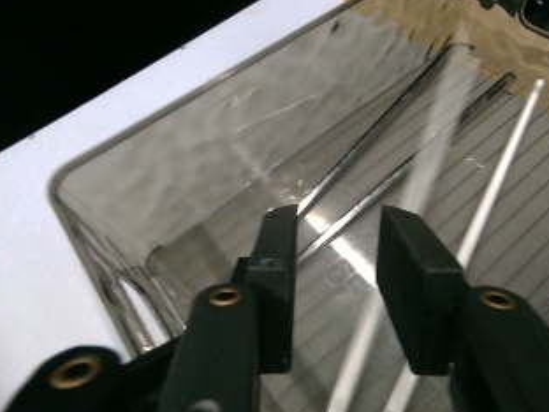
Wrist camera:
Which is more close to camera, the blurred pale stick at pixel (421, 173) or the bin at pixel (194, 145)? Use a full sentence. Of the bin at pixel (194, 145) and the blurred pale stick at pixel (421, 173), the one nearer the lens is the bin.
Of the two, pixel (409, 242) and pixel (398, 44), which is closest to the camera? Use a full sentence. Of pixel (409, 242) and pixel (398, 44), the shallower in depth is pixel (409, 242).
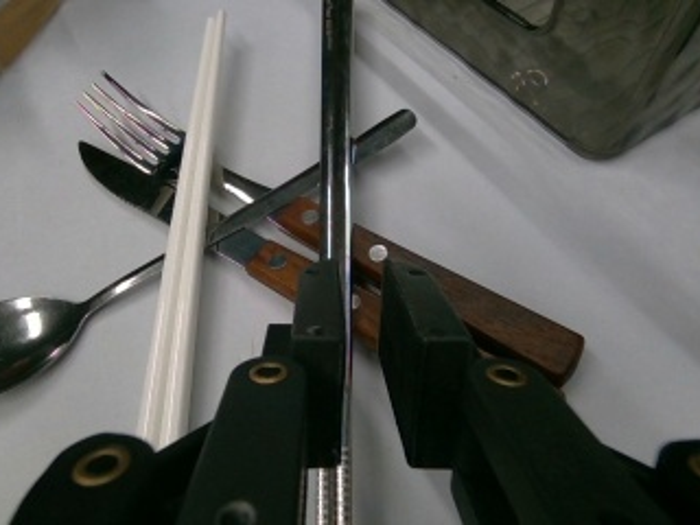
Which is more close to camera, pixel (154, 191) or pixel (333, 416)? Use a full sentence. Of pixel (333, 416) and pixel (154, 191), the one nearer the lens is pixel (333, 416).
Of the two, pixel (674, 40) and the metal chopsticks at pixel (335, 132), which is closest to the camera? Use a full sentence. Of pixel (674, 40) and the metal chopsticks at pixel (335, 132), the shallower in depth is pixel (674, 40).
